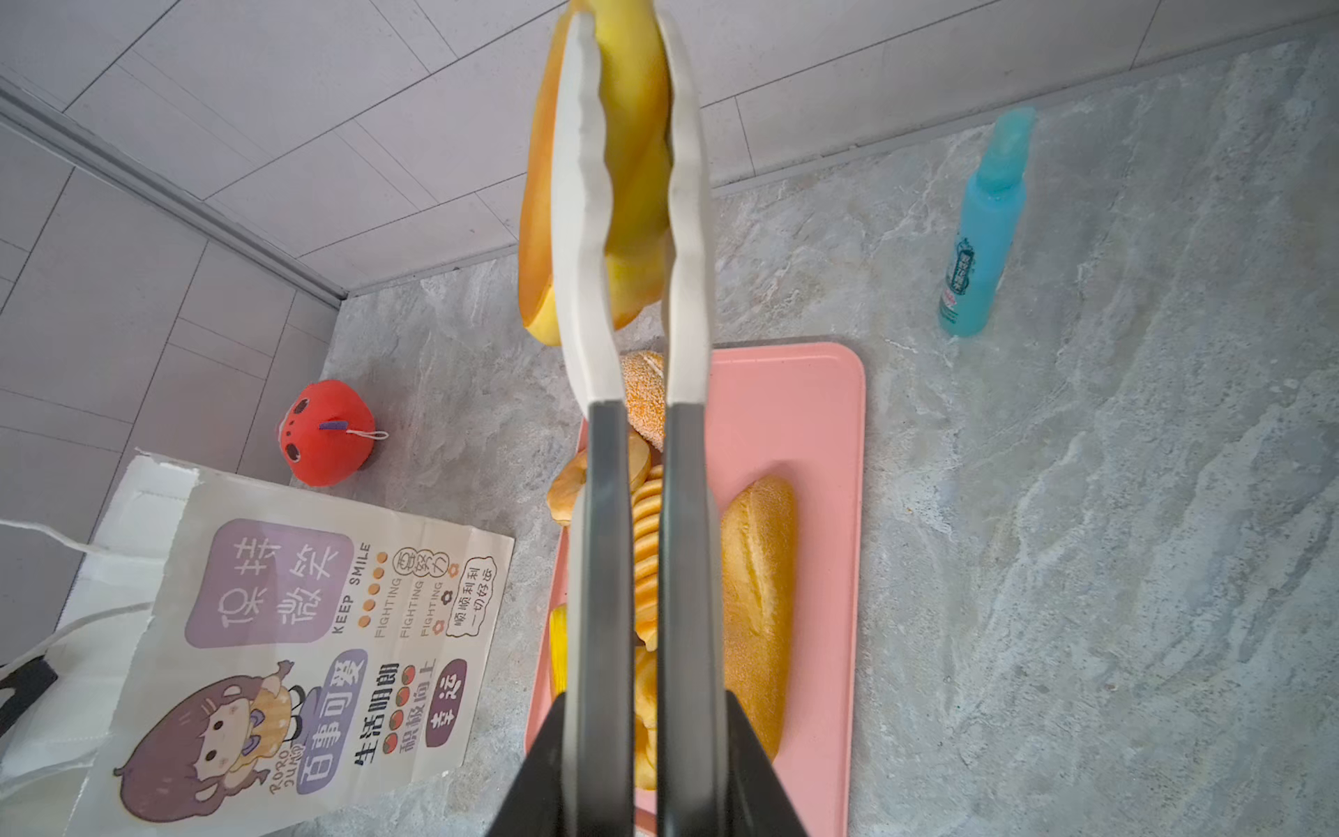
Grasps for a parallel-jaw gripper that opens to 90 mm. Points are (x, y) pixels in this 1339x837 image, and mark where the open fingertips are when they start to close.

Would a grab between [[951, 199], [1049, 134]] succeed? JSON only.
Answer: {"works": true}

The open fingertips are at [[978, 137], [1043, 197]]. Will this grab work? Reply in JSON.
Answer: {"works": true}

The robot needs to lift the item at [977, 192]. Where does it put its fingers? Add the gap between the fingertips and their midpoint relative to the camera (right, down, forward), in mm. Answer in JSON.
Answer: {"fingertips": [[934, 194], [1071, 149]], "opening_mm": 60, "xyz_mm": [190, -140, 252]}

